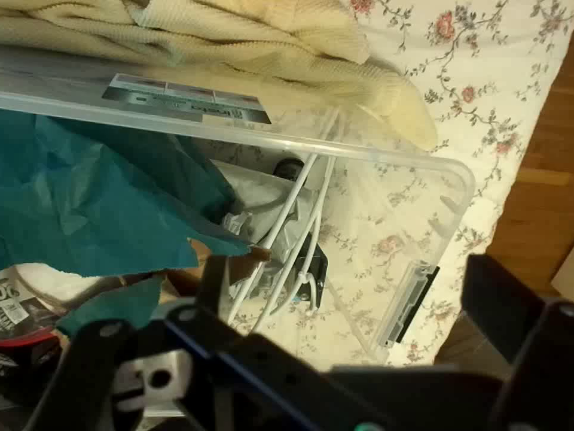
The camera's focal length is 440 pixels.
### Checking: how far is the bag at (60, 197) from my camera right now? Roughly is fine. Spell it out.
thirty-five centimetres

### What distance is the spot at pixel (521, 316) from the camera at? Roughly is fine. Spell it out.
thirteen centimetres

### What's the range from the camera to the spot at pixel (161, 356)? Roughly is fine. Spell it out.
eleven centimetres

